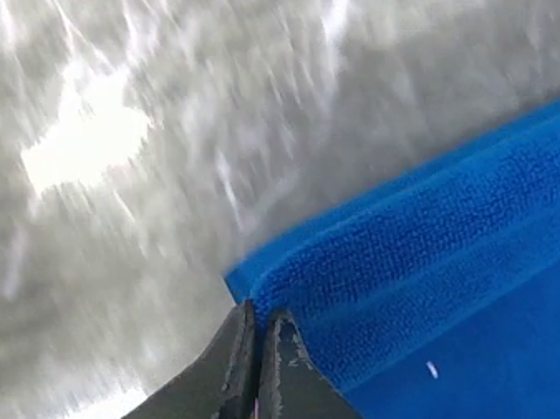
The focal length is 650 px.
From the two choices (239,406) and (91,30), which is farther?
(91,30)

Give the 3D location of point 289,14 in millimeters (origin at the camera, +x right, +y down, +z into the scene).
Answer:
(3, -67, 227)

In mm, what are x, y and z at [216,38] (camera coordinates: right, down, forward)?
(-22, -58, 224)

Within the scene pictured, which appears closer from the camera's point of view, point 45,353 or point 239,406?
point 239,406

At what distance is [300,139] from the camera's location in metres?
0.23

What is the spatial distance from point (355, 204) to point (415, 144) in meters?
0.03

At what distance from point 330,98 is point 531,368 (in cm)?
12.7

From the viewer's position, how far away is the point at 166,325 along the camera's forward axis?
23.0 cm

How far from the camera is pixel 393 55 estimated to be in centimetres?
23.3

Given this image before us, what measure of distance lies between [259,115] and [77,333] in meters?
0.10

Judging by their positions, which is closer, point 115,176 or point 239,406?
point 239,406

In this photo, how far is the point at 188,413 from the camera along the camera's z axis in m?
0.08

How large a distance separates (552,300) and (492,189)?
0.262 feet

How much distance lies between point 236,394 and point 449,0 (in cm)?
18.7

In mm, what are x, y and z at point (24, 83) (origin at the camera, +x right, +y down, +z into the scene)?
(-84, -41, 216)

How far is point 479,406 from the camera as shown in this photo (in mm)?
240

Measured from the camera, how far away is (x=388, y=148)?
236 millimetres

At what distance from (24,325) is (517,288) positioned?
178mm

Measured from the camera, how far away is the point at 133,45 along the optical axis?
220mm

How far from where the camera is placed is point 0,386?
0.22m

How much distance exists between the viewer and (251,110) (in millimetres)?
227
